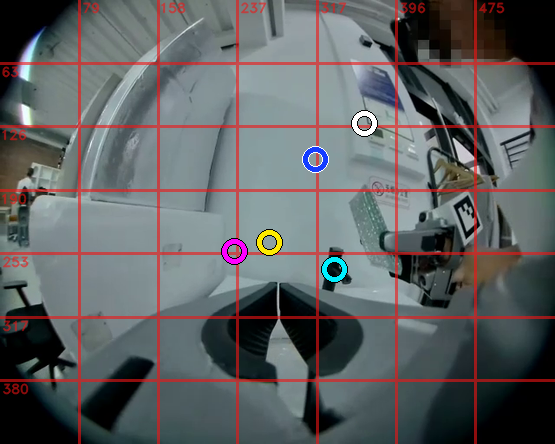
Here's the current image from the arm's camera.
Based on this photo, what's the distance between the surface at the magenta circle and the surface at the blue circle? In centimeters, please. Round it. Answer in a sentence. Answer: distance from the surface at the magenta circle to the surface at the blue circle is roughly 49 centimetres
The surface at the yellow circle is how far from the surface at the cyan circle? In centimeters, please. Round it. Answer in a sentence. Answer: Measured in 3D, the distance from the surface at the cyan circle to the surface at the yellow circle is 25 centimetres.
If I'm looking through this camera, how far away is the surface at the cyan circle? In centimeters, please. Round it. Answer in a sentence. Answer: Seen from the camera, the surface at the cyan circle lies at a depth of 36 centimetres.
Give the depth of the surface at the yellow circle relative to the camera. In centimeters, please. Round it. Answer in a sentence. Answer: The range from the camera to the surface at the yellow circle is 49 centimetres.
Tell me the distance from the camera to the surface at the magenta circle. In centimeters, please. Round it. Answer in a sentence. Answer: Seen from the camera, the surface at the magenta circle lies at a depth of 49 centimetres.
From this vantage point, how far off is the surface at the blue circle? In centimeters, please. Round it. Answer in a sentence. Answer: The camera is separated from the surface at the blue circle by 50 centimetres.
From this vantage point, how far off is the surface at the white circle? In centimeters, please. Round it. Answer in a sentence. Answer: In this image, the depth of the surface at the white circle is roughly 45 centimetres.
